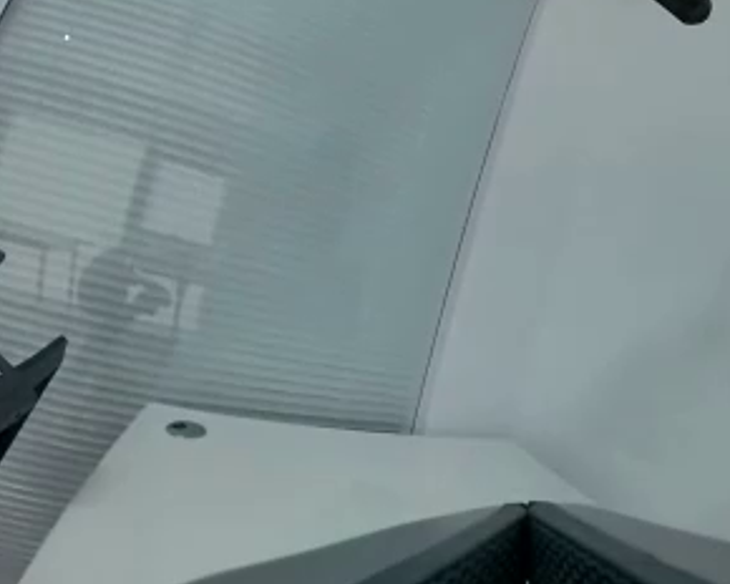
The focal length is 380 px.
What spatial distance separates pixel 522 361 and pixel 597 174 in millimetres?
541

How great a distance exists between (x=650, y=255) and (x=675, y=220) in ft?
0.30

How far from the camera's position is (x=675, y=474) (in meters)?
0.47

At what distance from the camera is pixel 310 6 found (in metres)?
0.76

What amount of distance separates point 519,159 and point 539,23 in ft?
1.34

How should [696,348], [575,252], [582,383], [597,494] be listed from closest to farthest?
[696,348] < [597,494] < [582,383] < [575,252]

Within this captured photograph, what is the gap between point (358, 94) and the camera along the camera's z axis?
809 millimetres

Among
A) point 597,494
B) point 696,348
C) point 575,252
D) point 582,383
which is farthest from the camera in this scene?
point 575,252

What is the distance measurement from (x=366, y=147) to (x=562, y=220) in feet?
1.73

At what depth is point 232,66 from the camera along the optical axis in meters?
0.75

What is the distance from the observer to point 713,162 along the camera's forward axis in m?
0.52

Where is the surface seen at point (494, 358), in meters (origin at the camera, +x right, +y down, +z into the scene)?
(0.327, 0.175, 0.944)

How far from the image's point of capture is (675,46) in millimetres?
646

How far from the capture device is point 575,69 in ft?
2.97

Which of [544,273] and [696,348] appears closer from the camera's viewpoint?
[696,348]

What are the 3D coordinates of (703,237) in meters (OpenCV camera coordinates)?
(0.611, -0.122, 0.514)

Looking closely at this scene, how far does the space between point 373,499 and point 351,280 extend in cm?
45.6

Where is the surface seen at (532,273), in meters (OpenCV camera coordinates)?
(0.436, -0.057, 0.950)

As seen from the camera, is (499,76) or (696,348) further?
(499,76)

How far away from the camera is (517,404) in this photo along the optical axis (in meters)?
0.93

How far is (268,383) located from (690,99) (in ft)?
3.69

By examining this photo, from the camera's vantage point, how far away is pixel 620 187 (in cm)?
73.9
